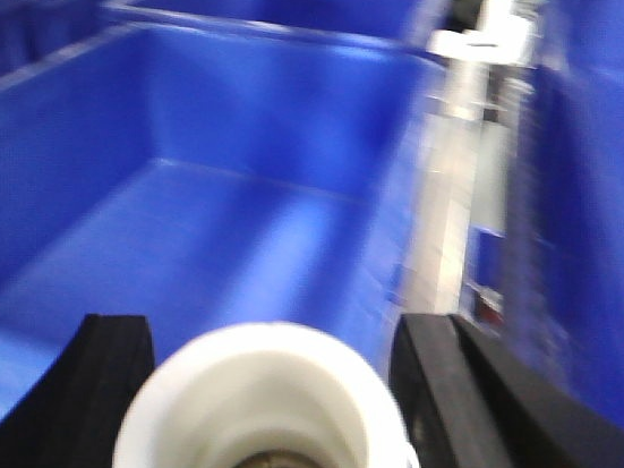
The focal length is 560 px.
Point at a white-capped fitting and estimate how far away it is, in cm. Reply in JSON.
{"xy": [283, 392], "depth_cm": 10.5}
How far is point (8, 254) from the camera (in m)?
0.46
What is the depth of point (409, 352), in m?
0.09
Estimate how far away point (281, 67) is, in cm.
54.5
